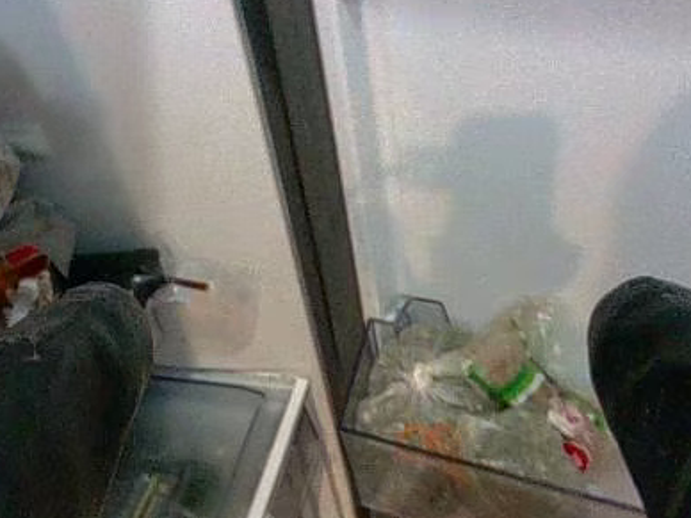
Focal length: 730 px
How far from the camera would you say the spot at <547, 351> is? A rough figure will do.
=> 467 millimeters
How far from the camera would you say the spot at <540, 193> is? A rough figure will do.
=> 408 millimeters
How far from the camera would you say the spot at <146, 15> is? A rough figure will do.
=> 406 millimeters
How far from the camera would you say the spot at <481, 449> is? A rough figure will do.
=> 437 millimeters
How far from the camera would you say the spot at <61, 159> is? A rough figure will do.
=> 477 millimeters
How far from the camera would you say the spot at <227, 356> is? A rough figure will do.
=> 598 millimeters
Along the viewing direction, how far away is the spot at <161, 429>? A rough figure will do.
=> 586 millimeters
